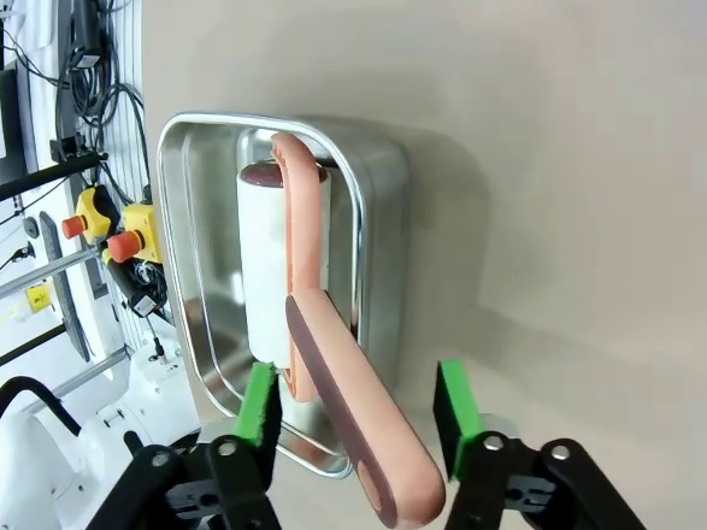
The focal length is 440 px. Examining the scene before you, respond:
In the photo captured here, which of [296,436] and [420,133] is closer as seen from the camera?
[420,133]

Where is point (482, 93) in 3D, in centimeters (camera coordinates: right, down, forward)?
(5.1, -6.9, 16.1)

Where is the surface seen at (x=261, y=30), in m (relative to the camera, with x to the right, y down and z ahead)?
(-0.051, -0.129, 0.211)

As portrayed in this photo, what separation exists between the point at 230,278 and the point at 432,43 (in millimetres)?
183

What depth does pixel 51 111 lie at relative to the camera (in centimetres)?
69.1

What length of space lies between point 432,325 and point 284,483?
26.9 centimetres

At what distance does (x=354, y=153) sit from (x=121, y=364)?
1040mm

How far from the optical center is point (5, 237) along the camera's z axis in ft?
3.648

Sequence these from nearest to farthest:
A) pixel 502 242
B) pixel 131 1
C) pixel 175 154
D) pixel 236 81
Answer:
pixel 502 242
pixel 175 154
pixel 236 81
pixel 131 1

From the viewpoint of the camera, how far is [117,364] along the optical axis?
95.5cm

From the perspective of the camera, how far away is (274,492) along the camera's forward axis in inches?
15.97

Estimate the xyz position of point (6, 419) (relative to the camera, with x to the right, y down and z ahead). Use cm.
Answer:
(-47.8, 20.7, 43.1)

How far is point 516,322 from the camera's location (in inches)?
7.38

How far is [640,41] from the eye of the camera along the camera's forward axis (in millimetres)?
117

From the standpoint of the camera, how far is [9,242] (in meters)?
1.121

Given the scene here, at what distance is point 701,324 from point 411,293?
0.456 feet

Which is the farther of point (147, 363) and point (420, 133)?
point (147, 363)

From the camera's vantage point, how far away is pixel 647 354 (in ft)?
0.503

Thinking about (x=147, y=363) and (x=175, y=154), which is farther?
(x=147, y=363)

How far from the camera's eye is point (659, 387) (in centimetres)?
15.3

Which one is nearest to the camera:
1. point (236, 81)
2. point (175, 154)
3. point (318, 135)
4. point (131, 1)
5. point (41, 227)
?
point (318, 135)

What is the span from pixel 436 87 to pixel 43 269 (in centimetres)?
87.3

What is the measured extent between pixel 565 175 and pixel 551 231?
0.081ft
